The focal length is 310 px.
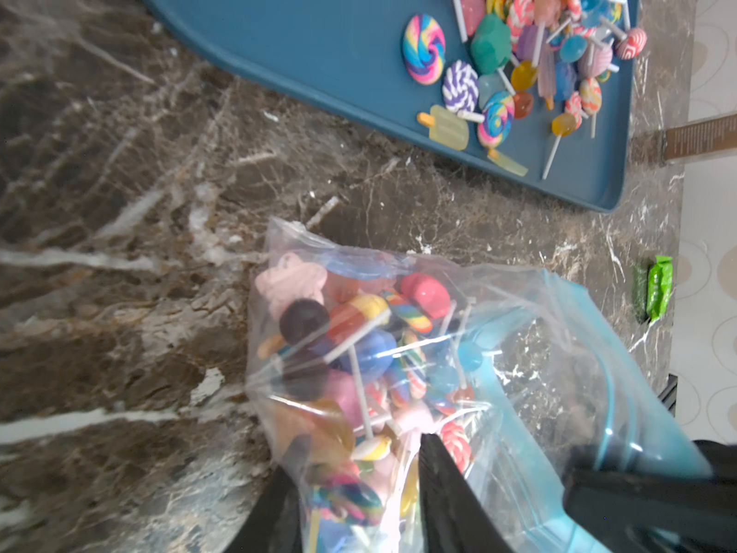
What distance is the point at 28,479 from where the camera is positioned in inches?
3.13

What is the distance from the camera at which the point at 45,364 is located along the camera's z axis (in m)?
0.080

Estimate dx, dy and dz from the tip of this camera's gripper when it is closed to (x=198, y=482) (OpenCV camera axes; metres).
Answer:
(-0.056, 0.015, 0.009)

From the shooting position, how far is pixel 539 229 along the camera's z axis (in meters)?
0.232

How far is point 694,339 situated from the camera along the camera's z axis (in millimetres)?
547

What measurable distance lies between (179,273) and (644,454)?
0.478 ft

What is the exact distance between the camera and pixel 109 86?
84 mm

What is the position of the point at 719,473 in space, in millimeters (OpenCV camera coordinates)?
(90, 47, 81)

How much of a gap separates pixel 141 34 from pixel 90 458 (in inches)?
4.50

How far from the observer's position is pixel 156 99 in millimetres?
90

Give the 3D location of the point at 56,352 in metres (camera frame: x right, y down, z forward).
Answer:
(-0.083, 0.019, 0.081)

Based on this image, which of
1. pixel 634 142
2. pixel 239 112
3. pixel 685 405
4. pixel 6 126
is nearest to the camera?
pixel 6 126

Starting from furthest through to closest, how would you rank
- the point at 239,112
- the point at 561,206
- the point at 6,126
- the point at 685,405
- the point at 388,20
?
1. the point at 685,405
2. the point at 561,206
3. the point at 388,20
4. the point at 239,112
5. the point at 6,126

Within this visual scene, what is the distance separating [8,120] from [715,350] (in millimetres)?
829

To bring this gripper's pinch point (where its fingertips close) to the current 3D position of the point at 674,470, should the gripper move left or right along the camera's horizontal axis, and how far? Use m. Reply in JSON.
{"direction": "right", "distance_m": 0.084}

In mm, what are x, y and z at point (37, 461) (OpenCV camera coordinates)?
(-87, 46, 80)

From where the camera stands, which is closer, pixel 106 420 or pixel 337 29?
pixel 106 420

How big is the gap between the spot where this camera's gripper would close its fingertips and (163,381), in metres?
0.066

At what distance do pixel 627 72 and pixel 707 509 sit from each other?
0.351 meters

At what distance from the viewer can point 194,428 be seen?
102 millimetres

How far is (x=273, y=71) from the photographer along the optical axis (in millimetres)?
106

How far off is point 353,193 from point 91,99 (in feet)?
0.282

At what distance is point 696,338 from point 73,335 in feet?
2.637

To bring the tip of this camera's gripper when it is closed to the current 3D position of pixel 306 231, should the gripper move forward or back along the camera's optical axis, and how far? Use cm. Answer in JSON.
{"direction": "forward", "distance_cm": 2.6}

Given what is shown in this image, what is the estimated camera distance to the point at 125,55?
0.280ft

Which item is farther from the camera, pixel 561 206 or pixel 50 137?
pixel 561 206

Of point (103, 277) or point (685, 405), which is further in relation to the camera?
point (685, 405)
